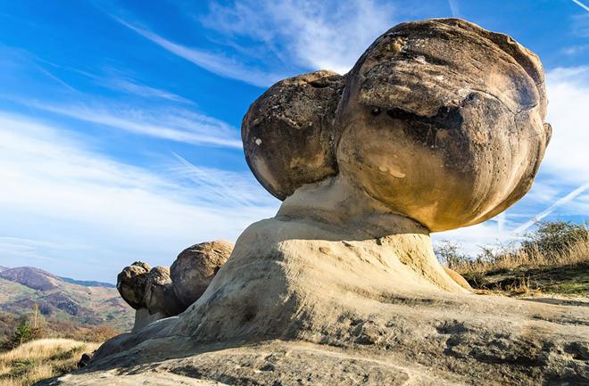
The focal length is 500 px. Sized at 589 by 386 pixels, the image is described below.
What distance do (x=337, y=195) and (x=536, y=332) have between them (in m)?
2.20

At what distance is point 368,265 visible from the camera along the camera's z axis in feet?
12.3

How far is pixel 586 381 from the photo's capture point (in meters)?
2.08

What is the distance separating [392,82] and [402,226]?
1.25m

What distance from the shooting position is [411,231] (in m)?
4.32

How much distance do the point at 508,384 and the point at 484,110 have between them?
7.15 ft

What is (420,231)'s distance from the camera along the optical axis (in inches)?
174

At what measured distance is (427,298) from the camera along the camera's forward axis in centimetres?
310

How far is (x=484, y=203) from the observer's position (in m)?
4.13

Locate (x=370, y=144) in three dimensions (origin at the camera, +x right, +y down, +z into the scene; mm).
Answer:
(605, -382, 3926)

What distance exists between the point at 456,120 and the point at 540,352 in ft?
6.17

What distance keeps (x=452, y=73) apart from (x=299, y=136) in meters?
1.52

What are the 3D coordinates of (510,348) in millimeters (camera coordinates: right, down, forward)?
(1038, 745, 2377)

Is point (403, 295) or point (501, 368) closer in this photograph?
point (501, 368)

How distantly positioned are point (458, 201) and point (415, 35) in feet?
4.53

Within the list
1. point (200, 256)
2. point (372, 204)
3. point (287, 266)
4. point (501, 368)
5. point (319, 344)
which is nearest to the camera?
point (501, 368)

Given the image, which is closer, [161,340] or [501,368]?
[501,368]

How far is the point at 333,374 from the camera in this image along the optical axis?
2402mm

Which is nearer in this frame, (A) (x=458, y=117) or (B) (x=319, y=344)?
(B) (x=319, y=344)

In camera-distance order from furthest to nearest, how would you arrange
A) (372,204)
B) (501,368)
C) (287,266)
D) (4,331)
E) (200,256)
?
(4,331) → (200,256) → (372,204) → (287,266) → (501,368)

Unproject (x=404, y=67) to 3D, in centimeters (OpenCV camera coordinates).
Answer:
(85, -97, 382)

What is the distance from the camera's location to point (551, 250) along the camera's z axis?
421 inches

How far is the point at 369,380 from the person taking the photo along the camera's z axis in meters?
2.31
